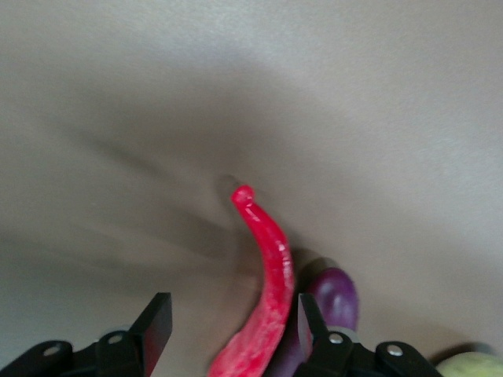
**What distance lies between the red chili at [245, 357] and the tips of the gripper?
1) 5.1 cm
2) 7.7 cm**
1

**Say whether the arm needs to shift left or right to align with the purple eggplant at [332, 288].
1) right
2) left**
1

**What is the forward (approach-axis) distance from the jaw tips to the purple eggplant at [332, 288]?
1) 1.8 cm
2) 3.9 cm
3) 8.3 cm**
1

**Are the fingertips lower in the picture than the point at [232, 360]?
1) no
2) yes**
1

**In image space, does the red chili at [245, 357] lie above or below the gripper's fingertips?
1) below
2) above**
1

